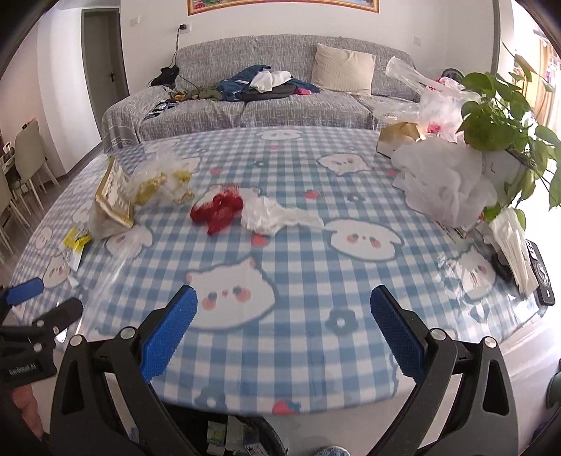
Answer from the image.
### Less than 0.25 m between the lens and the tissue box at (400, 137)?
No.

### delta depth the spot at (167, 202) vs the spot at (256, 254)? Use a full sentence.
The range offset of the spot at (167, 202) beyond the spot at (256, 254) is 0.039 m.

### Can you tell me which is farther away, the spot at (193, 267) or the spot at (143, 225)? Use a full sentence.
Between the spot at (193, 267) and the spot at (143, 225), the object deeper in the scene is the spot at (143, 225).

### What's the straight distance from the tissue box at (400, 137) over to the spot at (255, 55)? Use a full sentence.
Taking depth into account, the tissue box at (400, 137) and the spot at (255, 55) are 1.396 m apart.

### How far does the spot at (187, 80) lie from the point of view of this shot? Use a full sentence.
The range from the camera to the spot at (187, 80) is 1.211 m.

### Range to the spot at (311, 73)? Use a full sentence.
The camera depth at the spot at (311, 73) is 1.244 m.

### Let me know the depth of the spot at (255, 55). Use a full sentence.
The range from the camera to the spot at (255, 55) is 1.178 m.

